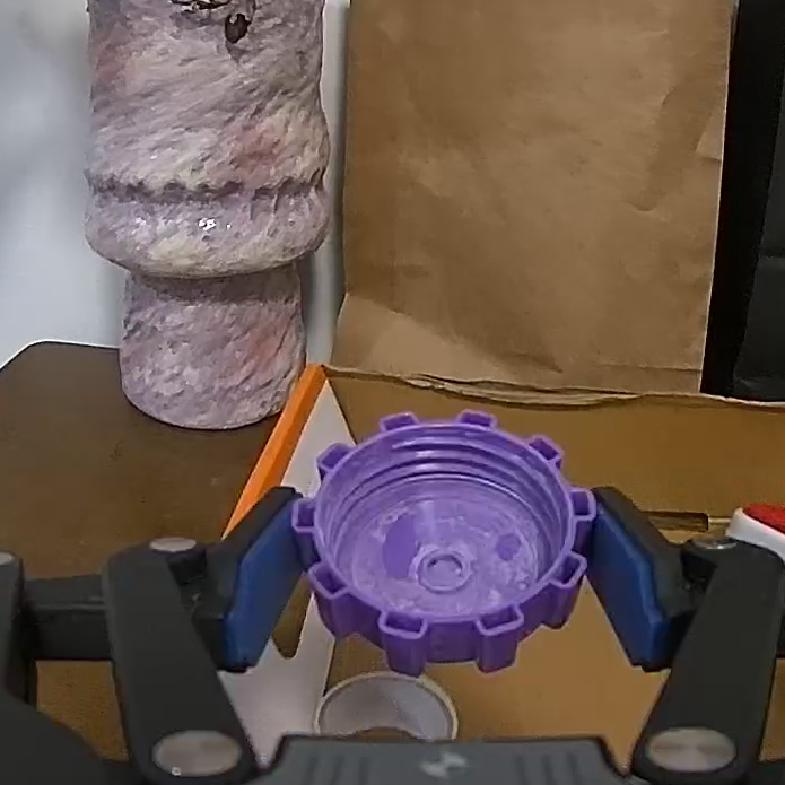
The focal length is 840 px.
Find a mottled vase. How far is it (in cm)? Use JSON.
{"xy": [210, 119], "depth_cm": 37.0}
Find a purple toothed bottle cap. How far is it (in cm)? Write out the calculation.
Location: (442, 542)
Edges: (301, 549), (587, 536)
Size in pixels = √((587 − 301)² + (549 − 536)²) = 286 px
Real size ≈ 4.7 cm
Depth = focal length × real size / size in pixels = 840 × 4.7 / 286 = 13.8 cm
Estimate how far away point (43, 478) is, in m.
0.381
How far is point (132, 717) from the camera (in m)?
0.064
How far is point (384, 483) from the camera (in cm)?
15.3
